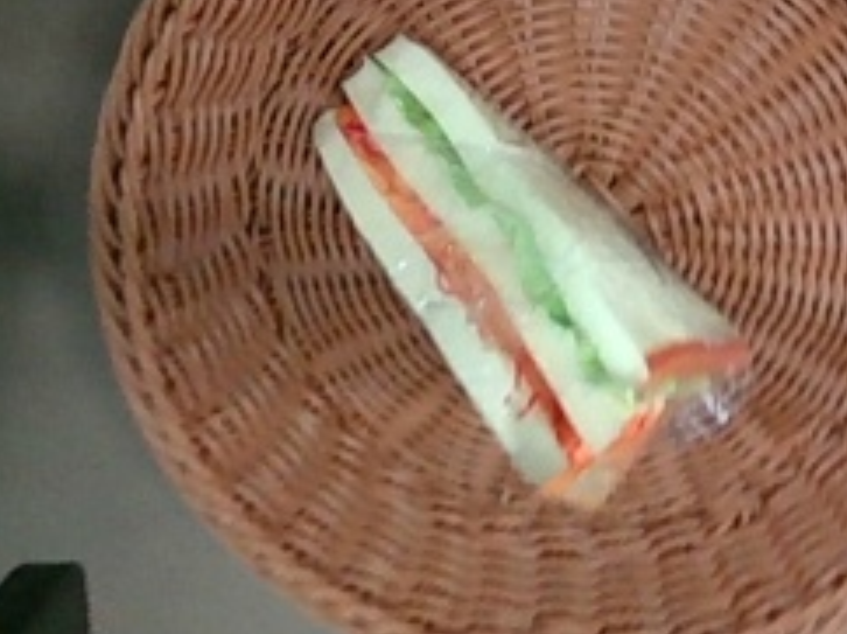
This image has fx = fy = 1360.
Q1. Perspective aside, which is larger in reality, the sandwich or the basket near x=726, y=8?
A1. The basket

Q2. When the basket near x=726, y=8 is moved to the sandwich, is the motion up or down in the image?
A2. Down

Q3. Left or right: which way does the basket near x=726, y=8 travel to reach the sandwich in this shot?
A3. Left

